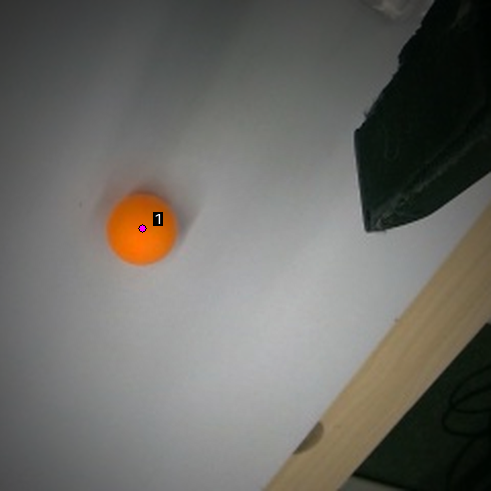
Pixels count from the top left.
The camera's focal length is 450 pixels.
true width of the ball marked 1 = 4 cm
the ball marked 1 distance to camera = 24 cm
